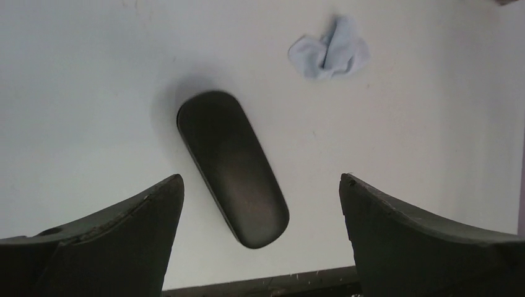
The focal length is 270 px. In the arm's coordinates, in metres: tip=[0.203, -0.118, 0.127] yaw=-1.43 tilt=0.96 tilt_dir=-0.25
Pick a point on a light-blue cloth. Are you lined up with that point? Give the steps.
Light-blue cloth: pixel (327, 58)
Where the gripper would land if it went straight down: (210, 168)
Offset right in the image: about 0.150 m
Offset up in the image: about 0.122 m
Image right, in the arm's axes = (cos(yaw), sin(yaw)) = (cos(-1.43), sin(-1.43)) = (0.140, -0.990)
Image up, in the arm's axes = (-sin(yaw), cos(yaw)) = (0.990, 0.140)
Move = offset right * image right + offset up * image up = 0.150 * (0.140, -0.990) + 0.122 * (0.990, 0.140) = (0.142, -0.131) m
Target = tip + move = (0.203, -0.118) + (0.142, -0.131) = (0.345, -0.249) m
Length of the move = sqrt(0.142^2 + (-0.131)^2) = 0.193 m
Lined up (within 0.02 m)? 0.193 >= 0.02, so no
